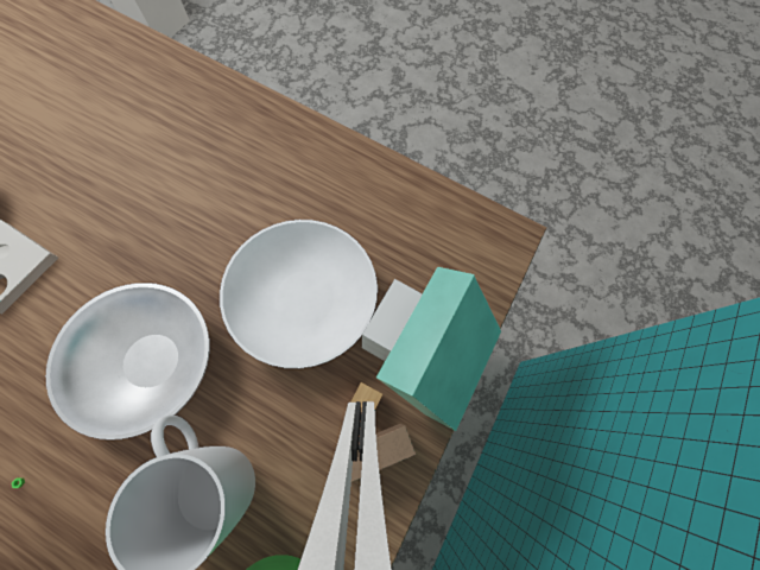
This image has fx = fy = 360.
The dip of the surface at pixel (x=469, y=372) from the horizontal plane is 55°.
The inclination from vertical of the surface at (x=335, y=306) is 86°.
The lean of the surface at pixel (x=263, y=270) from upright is 57°.
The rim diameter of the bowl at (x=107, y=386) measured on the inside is 17.0 centimeters.
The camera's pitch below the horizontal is 71°.
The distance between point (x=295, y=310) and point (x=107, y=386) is 24.1 centimeters.
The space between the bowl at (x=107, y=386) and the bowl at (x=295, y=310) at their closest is 2.1 centimeters.
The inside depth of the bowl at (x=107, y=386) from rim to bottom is 4.6 centimeters.
